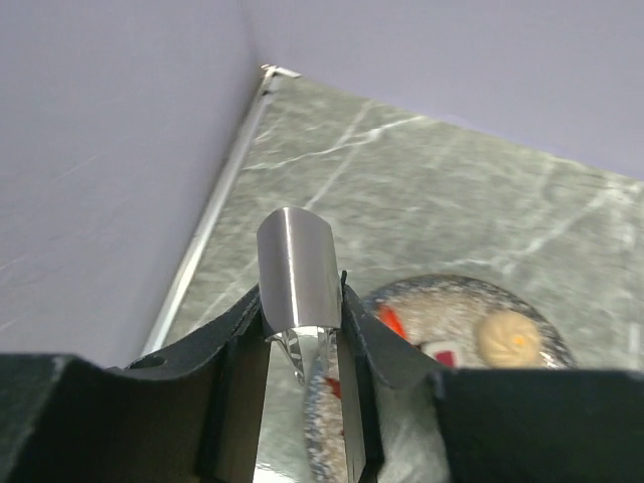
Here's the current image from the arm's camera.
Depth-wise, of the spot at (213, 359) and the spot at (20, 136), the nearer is the spot at (213, 359).
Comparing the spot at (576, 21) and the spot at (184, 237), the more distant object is the spot at (184, 237).
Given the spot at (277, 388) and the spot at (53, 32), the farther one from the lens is the spot at (277, 388).
